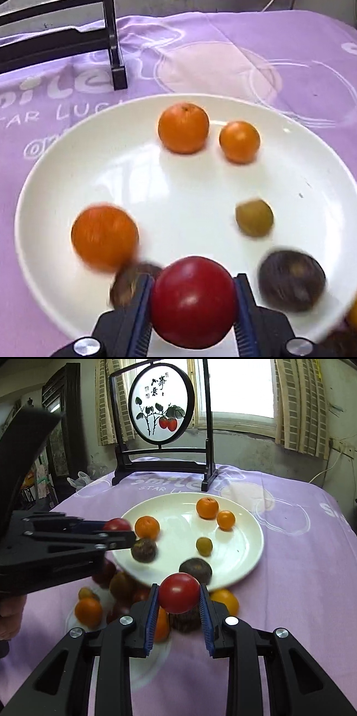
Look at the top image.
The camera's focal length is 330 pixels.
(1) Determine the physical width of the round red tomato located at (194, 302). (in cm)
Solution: 2.8 centimetres
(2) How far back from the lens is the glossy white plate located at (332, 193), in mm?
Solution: 254 millimetres
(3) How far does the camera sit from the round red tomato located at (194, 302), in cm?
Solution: 10.2 centimetres
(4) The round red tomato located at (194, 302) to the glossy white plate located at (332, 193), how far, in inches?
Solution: 7.7 inches
